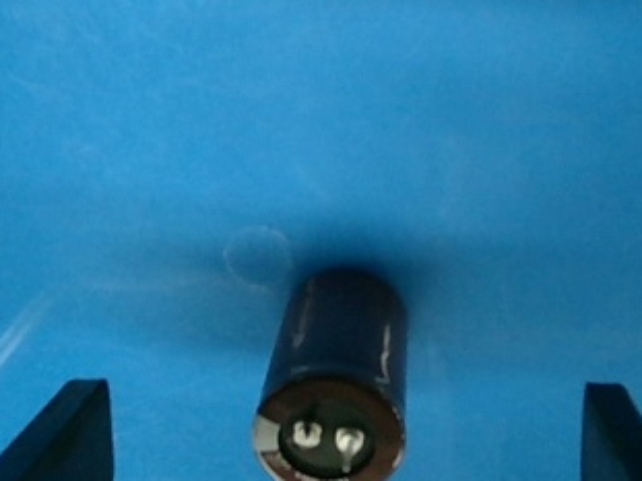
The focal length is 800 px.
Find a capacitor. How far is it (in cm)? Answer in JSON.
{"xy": [333, 385], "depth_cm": 15.2}
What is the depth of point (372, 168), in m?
0.18
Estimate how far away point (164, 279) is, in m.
0.19
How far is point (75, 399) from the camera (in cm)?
14.0
